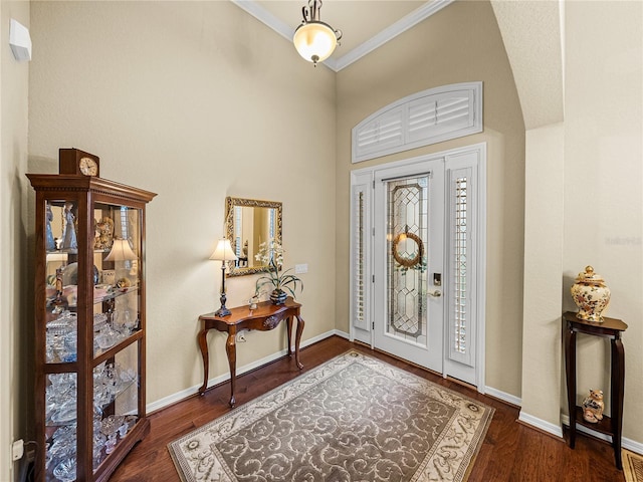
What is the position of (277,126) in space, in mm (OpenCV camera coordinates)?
(-534, -1405, 3133)

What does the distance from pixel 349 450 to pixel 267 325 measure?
4.02ft

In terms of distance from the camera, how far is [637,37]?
5.96 ft

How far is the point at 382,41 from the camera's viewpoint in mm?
3250

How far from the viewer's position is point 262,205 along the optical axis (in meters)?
2.95

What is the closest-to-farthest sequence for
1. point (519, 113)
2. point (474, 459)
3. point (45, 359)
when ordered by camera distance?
1. point (45, 359)
2. point (474, 459)
3. point (519, 113)

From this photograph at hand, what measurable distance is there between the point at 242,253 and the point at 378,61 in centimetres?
299

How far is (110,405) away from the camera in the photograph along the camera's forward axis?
178 cm

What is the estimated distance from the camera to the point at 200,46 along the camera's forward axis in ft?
8.11

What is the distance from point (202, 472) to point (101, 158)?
7.61ft

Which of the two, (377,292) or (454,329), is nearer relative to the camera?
(454,329)

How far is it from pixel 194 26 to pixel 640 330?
442 cm

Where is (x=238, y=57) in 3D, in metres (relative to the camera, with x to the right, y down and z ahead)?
(-0.89, -1.97, 2.76)

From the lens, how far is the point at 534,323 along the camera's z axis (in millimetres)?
2090

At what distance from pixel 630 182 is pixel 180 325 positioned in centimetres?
376

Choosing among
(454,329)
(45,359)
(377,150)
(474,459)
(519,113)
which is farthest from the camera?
(377,150)

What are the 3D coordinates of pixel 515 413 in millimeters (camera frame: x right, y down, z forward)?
(1679, 1488, 2215)

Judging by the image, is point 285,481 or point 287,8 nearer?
point 285,481

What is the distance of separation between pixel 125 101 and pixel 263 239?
169 centimetres

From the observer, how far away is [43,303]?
1.40 metres

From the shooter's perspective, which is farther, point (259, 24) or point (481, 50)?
point (259, 24)

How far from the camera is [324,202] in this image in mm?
3715

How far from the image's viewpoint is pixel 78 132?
1.85 m
